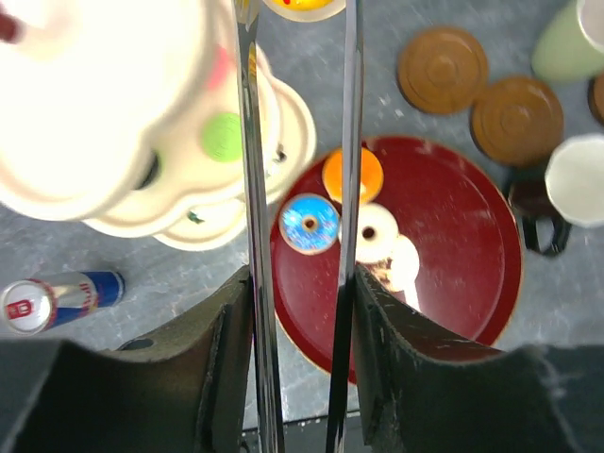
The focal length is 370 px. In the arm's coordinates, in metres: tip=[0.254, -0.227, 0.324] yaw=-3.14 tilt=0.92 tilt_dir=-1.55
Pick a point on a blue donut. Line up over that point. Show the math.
Blue donut: pixel (309, 222)
Spot straight below the gripper: (311, 257)
Error right in the picture ≈ -0.002 m
Error up in the picture ≈ 0.041 m
Picture right, in the arm's axes = (cos(yaw), sin(yaw)) = (cos(-3.14), sin(-3.14)) = (-1.000, -0.002)
Picture up, in the arm's axes = (-sin(yaw), cos(yaw)) = (0.002, -1.000)
Move = error right * picture right + error up * picture up = -0.002 * (-1.000, -0.002) + 0.041 * (0.002, -1.000) = (0.002, -0.041) m
New position = tip + move = (0.254, -0.227) + (0.002, -0.041) = (0.256, -0.268) m
Distance to move = sqrt(0.002^2 + (-0.041)^2) = 0.041 m
Already lined up (within 0.02 m)? 0.041 >= 0.02, so no
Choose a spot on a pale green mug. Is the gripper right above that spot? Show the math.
Pale green mug: pixel (569, 51)
Spot straight below the gripper: (311, 257)
Error right in the picture ≈ 0.271 m
Error up in the picture ≈ 0.216 m
Picture right, in the arm's axes = (cos(yaw), sin(yaw)) = (cos(-3.14), sin(-3.14)) = (-1.000, -0.002)
Picture up, in the arm's axes = (-sin(yaw), cos(yaw)) = (0.002, -1.000)
Move = error right * picture right + error up * picture up = 0.271 * (-1.000, -0.002) + 0.216 * (0.002, -1.000) = (-0.271, -0.217) m
New position = tip + move = (0.254, -0.227) + (-0.271, -0.217) = (-0.017, -0.444) m
Distance to move = sqrt((-0.271)^2 + (-0.217)^2) = 0.347 m
Lined up (within 0.02 m)? 0.347 >= 0.02, so no
